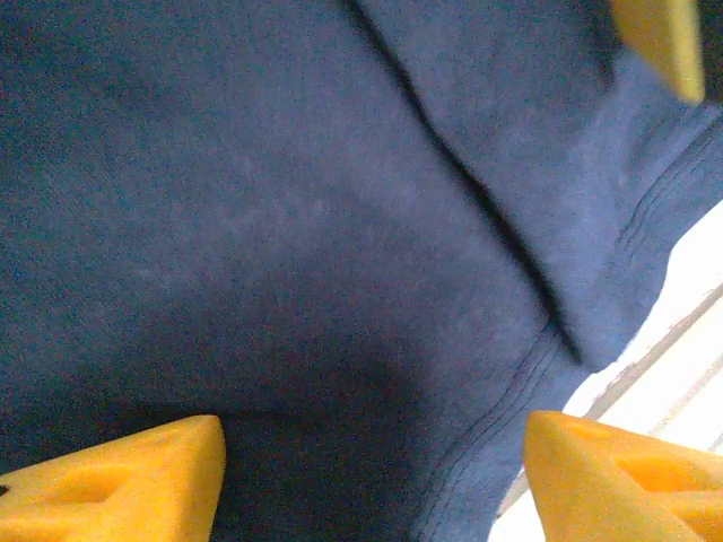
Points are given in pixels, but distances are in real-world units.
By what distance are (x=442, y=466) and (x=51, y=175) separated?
0.117 m

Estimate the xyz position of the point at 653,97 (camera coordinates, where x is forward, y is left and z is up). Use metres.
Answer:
(0.133, -0.088, 0.053)

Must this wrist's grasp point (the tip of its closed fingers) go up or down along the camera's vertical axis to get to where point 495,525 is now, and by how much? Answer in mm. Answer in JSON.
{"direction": "down", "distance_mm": 43}

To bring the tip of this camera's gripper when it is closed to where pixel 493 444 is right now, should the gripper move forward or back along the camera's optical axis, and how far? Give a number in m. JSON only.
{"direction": "forward", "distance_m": 0.035}

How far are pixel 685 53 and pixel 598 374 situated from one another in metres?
0.099

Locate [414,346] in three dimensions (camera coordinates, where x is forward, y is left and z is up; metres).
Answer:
(0.116, -0.013, -0.020)

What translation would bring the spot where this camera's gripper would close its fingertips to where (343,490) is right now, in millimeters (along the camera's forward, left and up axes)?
(17, 7, -21)

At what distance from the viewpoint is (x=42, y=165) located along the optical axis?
3.32 inches

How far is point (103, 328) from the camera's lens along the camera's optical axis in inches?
3.48

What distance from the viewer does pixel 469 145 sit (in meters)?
0.114

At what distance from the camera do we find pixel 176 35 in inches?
3.54

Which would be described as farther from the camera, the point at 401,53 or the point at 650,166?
the point at 650,166

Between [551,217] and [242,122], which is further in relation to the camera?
[551,217]

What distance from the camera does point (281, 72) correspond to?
99 millimetres

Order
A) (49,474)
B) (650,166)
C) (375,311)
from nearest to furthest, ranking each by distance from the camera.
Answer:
(49,474), (375,311), (650,166)

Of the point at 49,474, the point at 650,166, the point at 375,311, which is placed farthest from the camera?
the point at 650,166

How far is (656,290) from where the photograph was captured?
15.1cm

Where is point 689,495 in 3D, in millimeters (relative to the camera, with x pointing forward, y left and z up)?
(59, -44, -30)

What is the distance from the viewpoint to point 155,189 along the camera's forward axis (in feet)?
0.299

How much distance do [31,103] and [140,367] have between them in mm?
56

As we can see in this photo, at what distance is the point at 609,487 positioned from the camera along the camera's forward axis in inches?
2.45

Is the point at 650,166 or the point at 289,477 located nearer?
the point at 289,477

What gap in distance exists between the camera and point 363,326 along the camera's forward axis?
4.33 inches

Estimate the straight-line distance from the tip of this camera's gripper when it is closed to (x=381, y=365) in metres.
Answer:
0.022

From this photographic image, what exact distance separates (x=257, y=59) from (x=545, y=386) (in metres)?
0.119

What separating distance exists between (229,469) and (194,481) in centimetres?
2.1
